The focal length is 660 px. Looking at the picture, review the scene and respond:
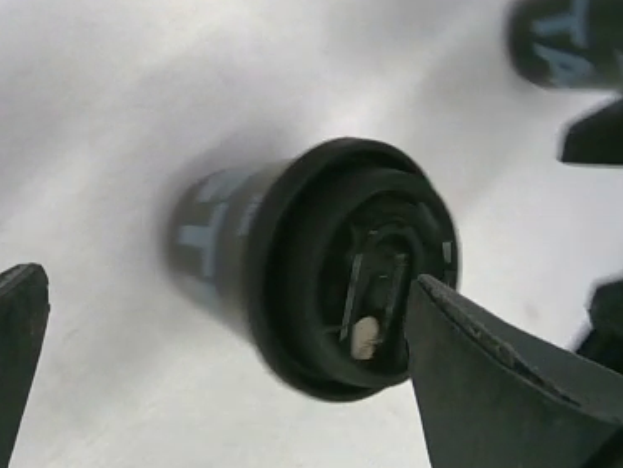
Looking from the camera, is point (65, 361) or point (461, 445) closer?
point (461, 445)

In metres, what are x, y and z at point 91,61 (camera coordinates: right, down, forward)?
(-0.090, -0.071, 0.259)

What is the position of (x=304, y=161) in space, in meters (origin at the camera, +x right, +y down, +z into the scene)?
(-0.003, -0.024, 0.220)

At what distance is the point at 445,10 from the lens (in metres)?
0.375

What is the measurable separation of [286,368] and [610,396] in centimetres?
14.8

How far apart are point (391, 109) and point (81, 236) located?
0.593 ft

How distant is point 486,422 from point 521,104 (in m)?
0.354

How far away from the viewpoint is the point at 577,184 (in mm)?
468

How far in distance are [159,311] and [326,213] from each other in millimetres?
115

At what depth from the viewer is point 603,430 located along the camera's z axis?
0.230 ft

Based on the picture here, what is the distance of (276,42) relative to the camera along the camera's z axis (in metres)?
0.311

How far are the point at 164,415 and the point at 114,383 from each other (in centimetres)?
3.0

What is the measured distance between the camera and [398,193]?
0.222 metres

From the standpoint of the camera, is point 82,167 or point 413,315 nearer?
point 413,315

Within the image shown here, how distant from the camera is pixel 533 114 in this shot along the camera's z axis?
0.431 m

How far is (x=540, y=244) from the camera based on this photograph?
0.449m

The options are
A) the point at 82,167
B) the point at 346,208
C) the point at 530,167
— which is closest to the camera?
the point at 346,208

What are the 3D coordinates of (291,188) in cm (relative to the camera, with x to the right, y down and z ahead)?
(-0.7, -1.5, 21.5)

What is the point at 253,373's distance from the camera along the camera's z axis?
323 millimetres

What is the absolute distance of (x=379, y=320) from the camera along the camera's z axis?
0.225 m

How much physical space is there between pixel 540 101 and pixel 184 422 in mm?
297

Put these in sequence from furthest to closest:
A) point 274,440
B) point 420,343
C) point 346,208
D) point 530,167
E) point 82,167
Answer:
point 530,167
point 274,440
point 82,167
point 346,208
point 420,343

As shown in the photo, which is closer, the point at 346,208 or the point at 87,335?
the point at 346,208
